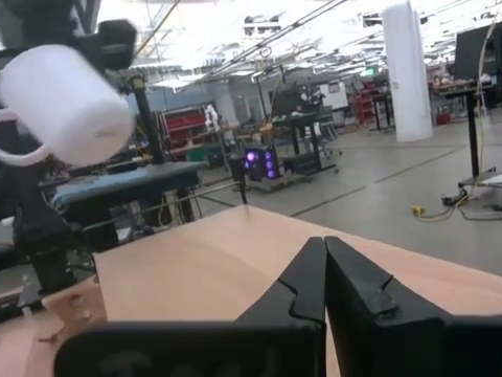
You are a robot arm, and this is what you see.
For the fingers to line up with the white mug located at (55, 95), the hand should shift 9.0 inches to the left.
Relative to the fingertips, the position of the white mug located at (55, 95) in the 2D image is higher.
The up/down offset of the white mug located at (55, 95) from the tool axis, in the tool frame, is 1.1 inches up.
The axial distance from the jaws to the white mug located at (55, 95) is 9.1 inches.
